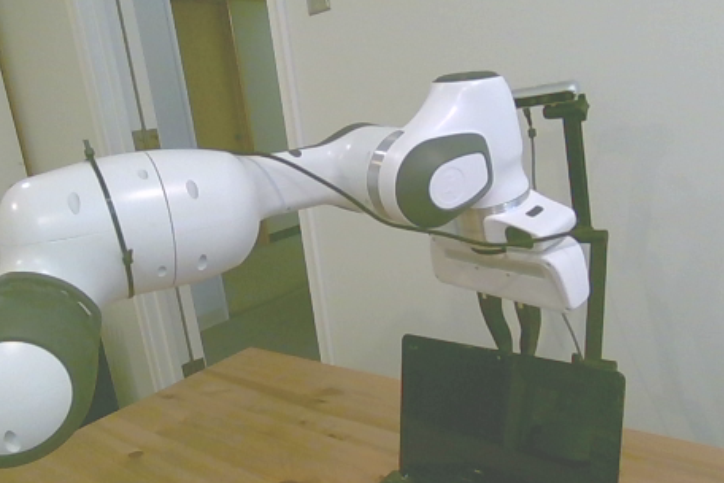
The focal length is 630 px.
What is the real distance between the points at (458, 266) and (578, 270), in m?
0.152
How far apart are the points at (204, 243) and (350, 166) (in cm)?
22.1
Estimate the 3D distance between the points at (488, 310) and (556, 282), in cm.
13.0
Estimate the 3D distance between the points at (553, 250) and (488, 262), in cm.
9.5
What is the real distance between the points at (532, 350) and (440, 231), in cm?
17.5
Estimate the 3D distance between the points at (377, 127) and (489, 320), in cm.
27.6
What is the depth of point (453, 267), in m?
0.758
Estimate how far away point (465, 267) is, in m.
0.740
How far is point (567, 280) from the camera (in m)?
0.630
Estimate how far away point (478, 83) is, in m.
0.594
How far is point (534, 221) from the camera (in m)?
0.631
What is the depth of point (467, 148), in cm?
57.9
